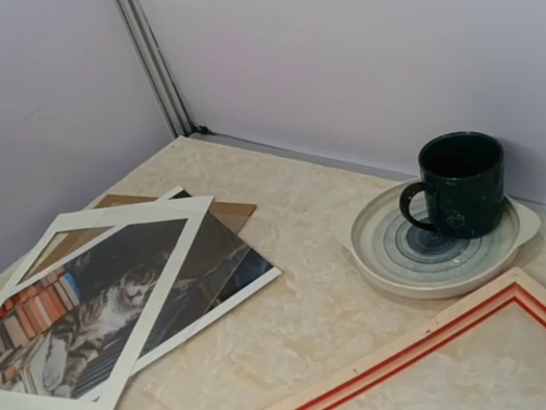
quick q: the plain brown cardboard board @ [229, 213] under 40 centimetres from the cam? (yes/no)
No.
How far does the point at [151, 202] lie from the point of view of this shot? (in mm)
823 millimetres.
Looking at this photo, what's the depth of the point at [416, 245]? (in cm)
57.5 centimetres.
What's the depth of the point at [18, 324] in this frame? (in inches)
26.3 inches.
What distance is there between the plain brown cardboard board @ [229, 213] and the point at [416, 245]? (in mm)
277 millimetres.
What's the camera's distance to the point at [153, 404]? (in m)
0.510 metres.
